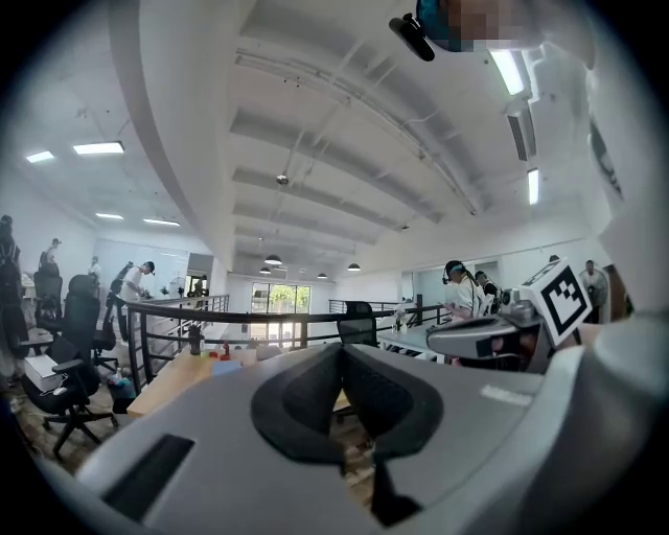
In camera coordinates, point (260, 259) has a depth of 644.2 centimetres.
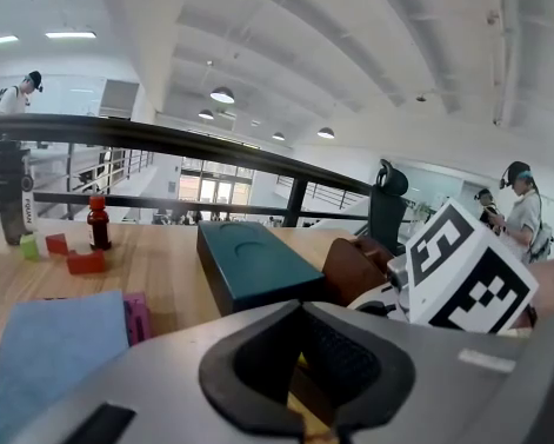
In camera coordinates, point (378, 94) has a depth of 358.6 centimetres.
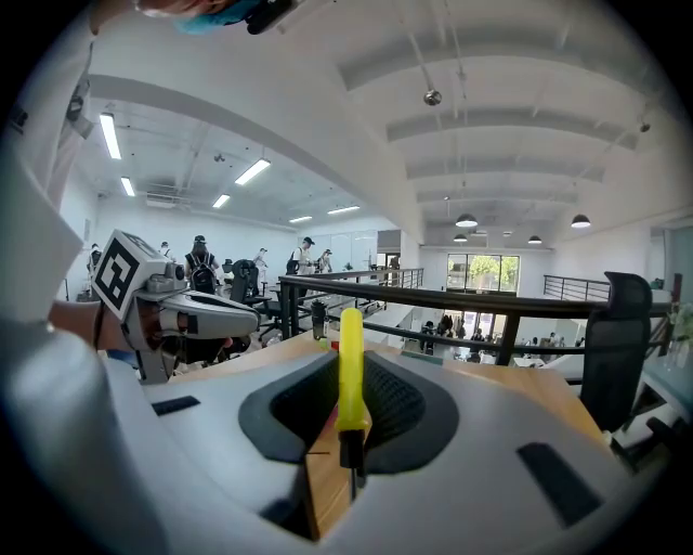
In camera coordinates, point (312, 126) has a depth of 134.2 centimetres.
